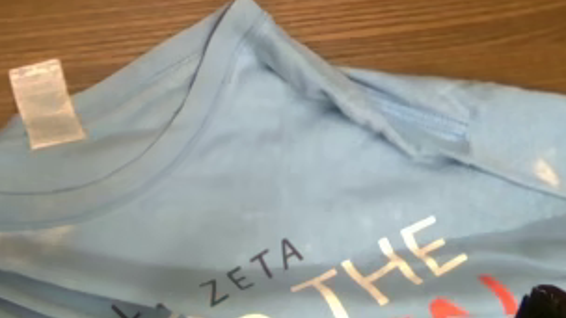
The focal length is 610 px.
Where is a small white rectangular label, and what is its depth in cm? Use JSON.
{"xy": [38, 80], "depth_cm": 32.0}
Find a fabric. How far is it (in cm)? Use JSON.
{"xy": [254, 261], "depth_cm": 31.9}
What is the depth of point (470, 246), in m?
0.339
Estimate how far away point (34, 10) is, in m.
0.328
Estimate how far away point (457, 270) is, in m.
0.335
